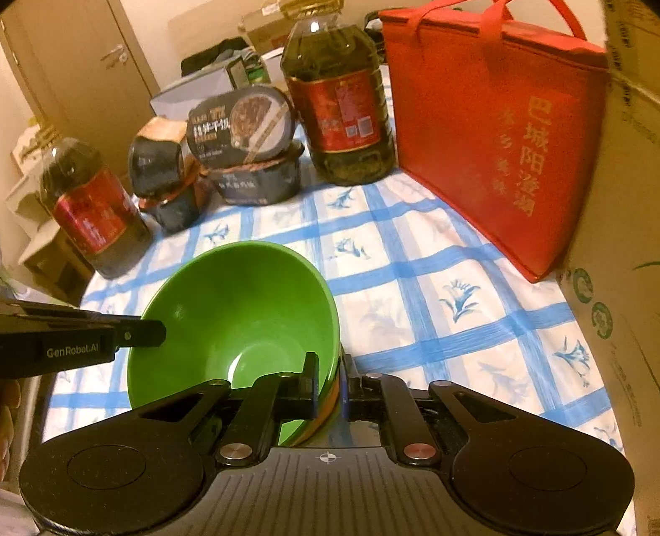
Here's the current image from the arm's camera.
Of the green bowl at x=244, y=306 and the red bag at x=495, y=135, the one sitting further away is the red bag.
The depth offset of the dark jar at x=161, y=164 relative to the spot at x=288, y=411 is 39 cm.
The spot at x=86, y=155 appears at a camera distance of 42 cm.
The spot at x=355, y=225 is at a depth of 47 cm.
Measured from the camera, the spot at x=331, y=315 is 15 cm away.
The spot at x=332, y=50 lies at roughly 38 cm from the camera.
The real-world distance between the red bag at x=495, y=135 and the dark jar at x=161, y=164 is approximately 51 cm.
The distance from the camera to the spot at x=560, y=238 comes out to 29 cm.
